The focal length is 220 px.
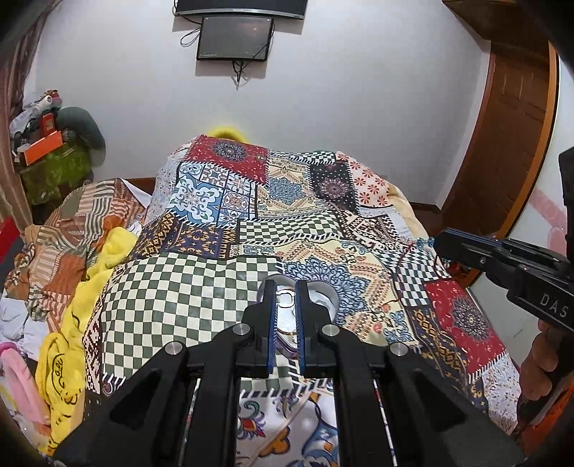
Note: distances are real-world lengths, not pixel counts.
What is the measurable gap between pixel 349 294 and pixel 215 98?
1275 millimetres

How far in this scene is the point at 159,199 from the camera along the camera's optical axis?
18.21 inches

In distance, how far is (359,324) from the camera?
0.24 m

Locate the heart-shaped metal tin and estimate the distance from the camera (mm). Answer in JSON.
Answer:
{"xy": [332, 300], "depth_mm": 259}

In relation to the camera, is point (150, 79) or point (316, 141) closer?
point (150, 79)

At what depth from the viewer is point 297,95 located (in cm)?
115.3

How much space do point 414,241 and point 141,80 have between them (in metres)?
1.57

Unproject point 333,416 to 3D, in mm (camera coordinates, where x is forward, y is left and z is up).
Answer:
(147, -42, -170)

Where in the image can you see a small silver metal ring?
[285, 299]

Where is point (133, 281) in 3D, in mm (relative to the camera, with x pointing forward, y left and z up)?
(236, 205, -66)

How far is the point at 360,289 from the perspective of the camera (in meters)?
0.29

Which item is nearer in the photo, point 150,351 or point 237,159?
point 150,351

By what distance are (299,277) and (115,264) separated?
14.07 inches

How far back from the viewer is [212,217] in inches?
17.48

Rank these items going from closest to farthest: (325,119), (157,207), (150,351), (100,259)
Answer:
1. (150,351)
2. (100,259)
3. (157,207)
4. (325,119)

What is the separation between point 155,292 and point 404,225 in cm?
61.7

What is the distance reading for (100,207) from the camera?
0.63 m

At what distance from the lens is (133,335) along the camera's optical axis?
0.19 meters

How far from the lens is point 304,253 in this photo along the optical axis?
34.2cm
